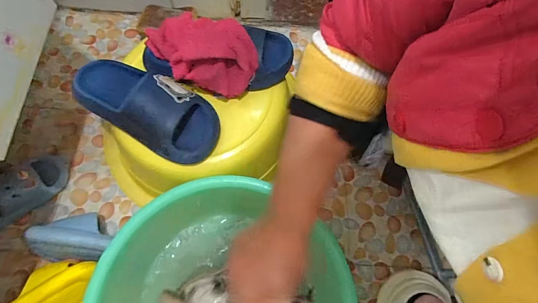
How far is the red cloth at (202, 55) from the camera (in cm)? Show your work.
Edge pixels: (146, 30), (256, 71)
Actual span parallel to the image plane ≈ 20.7 cm
Span in pixels = √((256 − 146)² + (71 − 30)²) = 117 px
Focal length ≈ 320 px
Depth = focal length × actual span / span in pixels = 320 × 20.7 / 117 = 56.6 cm
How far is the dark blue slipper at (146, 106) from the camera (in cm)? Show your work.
Edge pixels: (80, 67), (213, 151)
Actual span parallel to the image plane ≈ 26.2 cm
Span in pixels = √((213 − 80)² + (151 − 67)²) = 157 px
Depth = focal length × actual span / span in pixels = 320 × 26.2 / 157 = 53.4 cm
